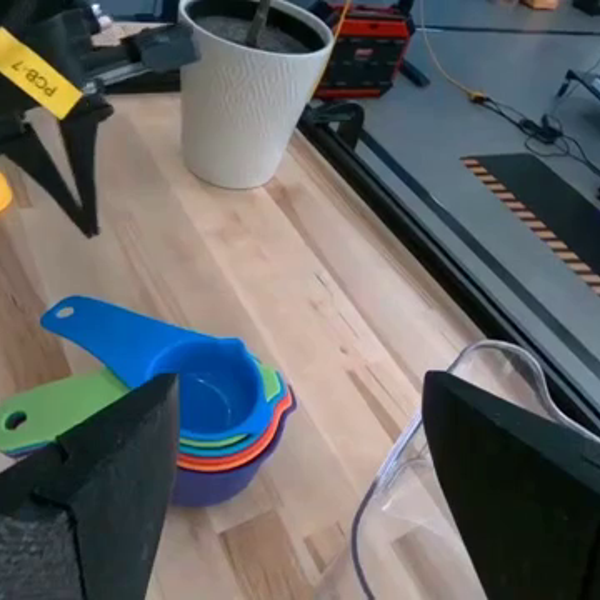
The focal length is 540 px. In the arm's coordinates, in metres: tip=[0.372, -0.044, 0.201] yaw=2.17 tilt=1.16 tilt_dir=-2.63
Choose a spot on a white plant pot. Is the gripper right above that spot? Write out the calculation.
White plant pot: pixel (249, 84)
Going straight down, the gripper lands: below the picture
Error right in the picture ~ -0.001 m
Error up in the picture ~ 0.360 m
Picture right, in the arm's axes = (cos(yaw), sin(yaw)) = (cos(2.17), sin(2.17)) = (-0.564, 0.826)
Picture up, in the arm's axes = (-sin(yaw), cos(yaw)) = (-0.826, -0.564)
Move = error right * picture right + error up * picture up = -0.001 * (-0.564, 0.826) + 0.360 * (-0.826, -0.564) = (-0.297, -0.204) m
Target = tip + move = (0.372, -0.044) + (-0.297, -0.204) = (0.075, -0.248) m
Distance to move = sqrt((-0.297)**2 + (-0.204)**2) = 0.360 m
Lined up (within 0.02 m)? 0.360 >= 0.02, so no
